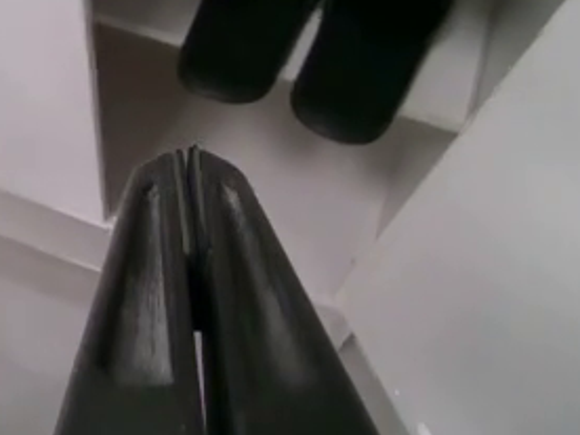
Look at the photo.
Relative to the camera, pixel (251,9) sits at a depth of 56.5cm.
Relative to the camera, pixel (309,9) sits at a depth of 58.7cm.
Relative to the camera, pixel (368,49) sits at a depth of 57.2cm.
Relative to the camera, pixel (324,194) sits at a depth of 80.1cm.
Relative to the camera, pixel (335,51) sits at a depth of 56.8cm.
Relative to the camera, pixel (578,32) sits at a depth of 38.3cm.
The camera is separated from pixel (326,194) by 80.2cm.
The distance of pixel (578,32) from pixel (368,49) is about 21.1cm.
